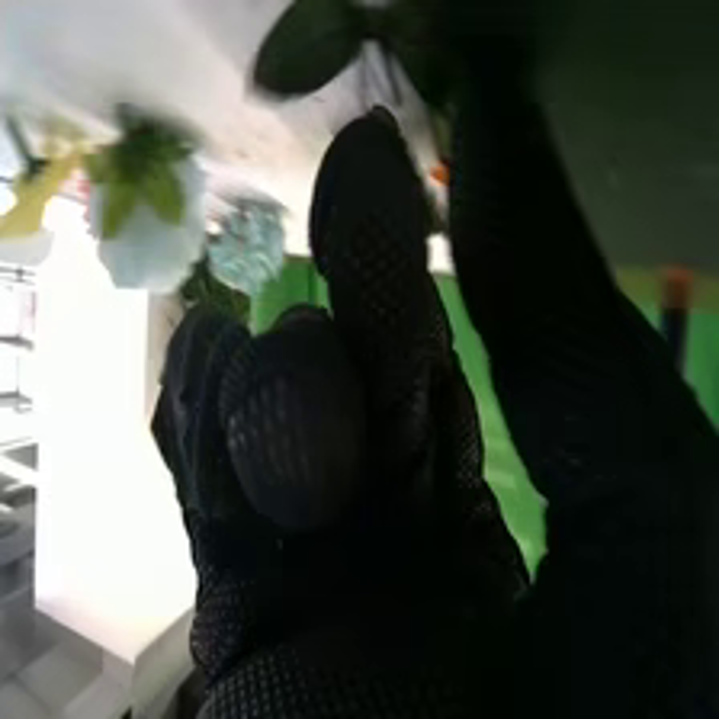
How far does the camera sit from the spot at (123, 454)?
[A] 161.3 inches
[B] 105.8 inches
B
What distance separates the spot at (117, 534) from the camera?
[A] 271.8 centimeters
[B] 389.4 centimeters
A
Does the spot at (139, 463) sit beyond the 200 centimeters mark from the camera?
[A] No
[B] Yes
B
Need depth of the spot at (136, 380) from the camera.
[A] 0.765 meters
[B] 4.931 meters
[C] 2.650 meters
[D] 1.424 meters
C
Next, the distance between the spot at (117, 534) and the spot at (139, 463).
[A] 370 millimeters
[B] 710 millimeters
A
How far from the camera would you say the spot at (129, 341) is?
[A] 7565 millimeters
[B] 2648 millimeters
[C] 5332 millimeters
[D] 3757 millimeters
B
